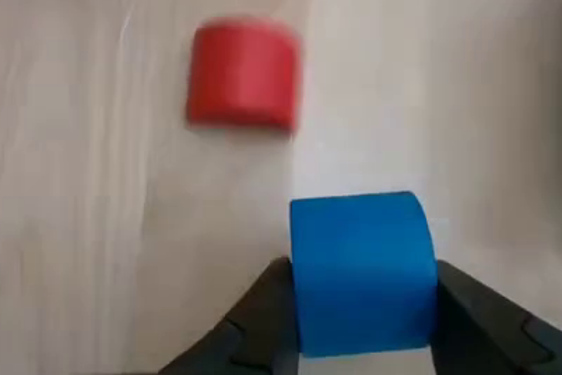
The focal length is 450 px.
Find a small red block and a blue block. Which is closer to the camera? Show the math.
Small red block: pixel (245, 62), depth ≈ 14.0 cm
Blue block: pixel (365, 280), depth ≈ 9.0 cm
Compare the depths: 9.0 < 14.0
Closer: blue block
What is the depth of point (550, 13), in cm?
18.0
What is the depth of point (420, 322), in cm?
9.2
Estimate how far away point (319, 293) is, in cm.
9.0
